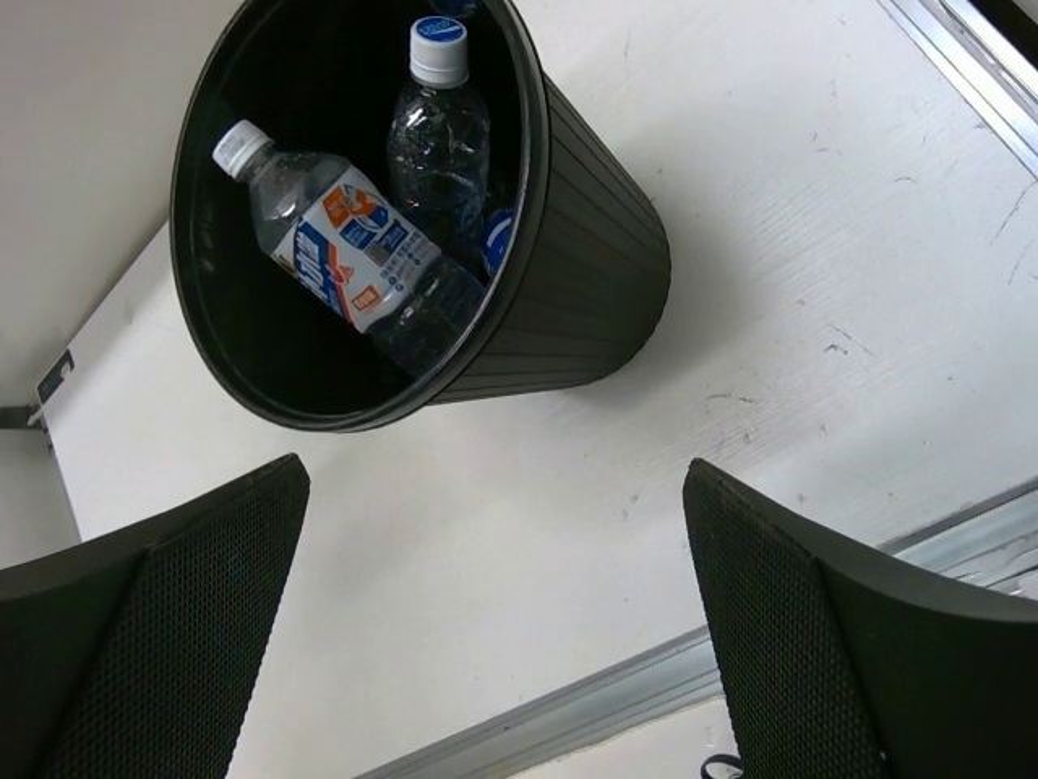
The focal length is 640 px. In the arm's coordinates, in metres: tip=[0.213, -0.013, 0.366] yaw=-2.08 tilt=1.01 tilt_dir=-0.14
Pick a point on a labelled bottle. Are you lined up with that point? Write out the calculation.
Labelled bottle: at (326, 226)
Spot straight below the gripper: (757, 435)
Error right in the image: about -0.187 m
Error up in the image: about 0.117 m
Image right, in the arm's axes = (cos(yaw), sin(yaw)) = (cos(-2.08), sin(-2.08)) = (-0.487, -0.873)
Image up, in the arm's axes = (-sin(yaw), cos(yaw)) = (0.873, -0.487)
Move = error right * image right + error up * image up = -0.187 * (-0.487, -0.873) + 0.117 * (0.873, -0.487) = (0.193, 0.106) m
Goal = tip + move = (0.213, -0.013) + (0.193, 0.106) = (0.406, 0.093) m
Distance to move = sqrt(0.193^2 + 0.106^2) = 0.220 m
Lined up (within 0.02 m)? 0.220 >= 0.02, so no
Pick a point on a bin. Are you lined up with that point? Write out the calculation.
Bin: at (312, 68)
Spot straight below the gripper: (757, 435)
Error right in the image: about -0.202 m
Error up in the image: about 0.210 m
Image right, in the arm's axes = (cos(yaw), sin(yaw)) = (cos(-2.08), sin(-2.08)) = (-0.487, -0.873)
Image up, in the arm's axes = (-sin(yaw), cos(yaw)) = (0.873, -0.487)
Move = error right * image right + error up * image up = -0.202 * (-0.487, -0.873) + 0.210 * (0.873, -0.487) = (0.282, 0.074) m
Goal = tip + move = (0.213, -0.013) + (0.282, 0.074) = (0.495, 0.061) m
Distance to move = sqrt(0.282^2 + 0.074^2) = 0.292 m
Lined up (within 0.02 m)? 0.292 >= 0.02, so no
